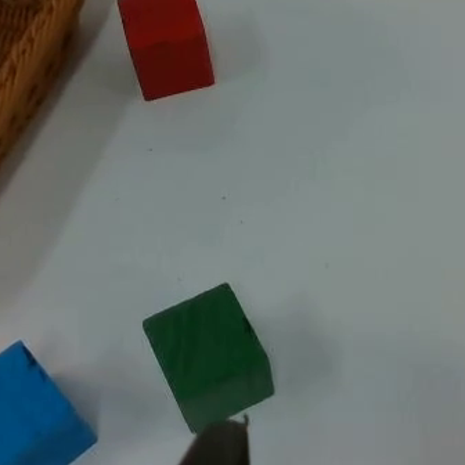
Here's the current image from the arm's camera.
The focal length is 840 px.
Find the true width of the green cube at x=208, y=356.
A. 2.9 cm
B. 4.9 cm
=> B
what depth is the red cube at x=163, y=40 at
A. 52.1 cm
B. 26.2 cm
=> A
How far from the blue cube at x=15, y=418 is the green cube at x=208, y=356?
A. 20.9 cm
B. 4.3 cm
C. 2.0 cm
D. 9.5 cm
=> D
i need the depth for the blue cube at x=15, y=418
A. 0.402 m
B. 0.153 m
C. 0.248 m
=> A
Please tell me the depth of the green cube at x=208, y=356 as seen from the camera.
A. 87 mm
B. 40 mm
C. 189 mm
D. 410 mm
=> D
